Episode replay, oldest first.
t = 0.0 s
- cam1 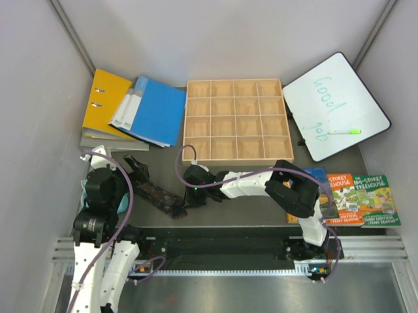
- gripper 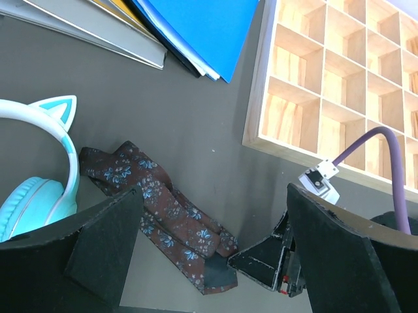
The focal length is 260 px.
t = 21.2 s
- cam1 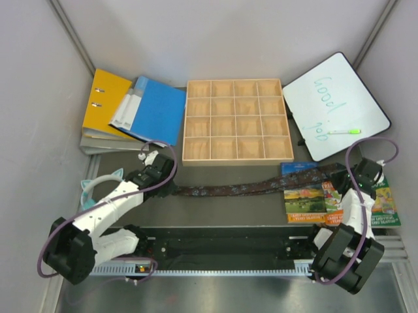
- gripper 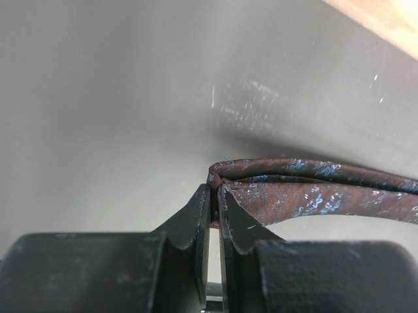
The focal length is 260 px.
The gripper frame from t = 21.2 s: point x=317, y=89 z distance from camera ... 19 cm
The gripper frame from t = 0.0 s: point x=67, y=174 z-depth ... 32 cm
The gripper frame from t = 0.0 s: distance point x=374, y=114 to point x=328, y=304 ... 58 cm
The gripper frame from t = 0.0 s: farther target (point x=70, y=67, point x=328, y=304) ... Point x=70, y=67
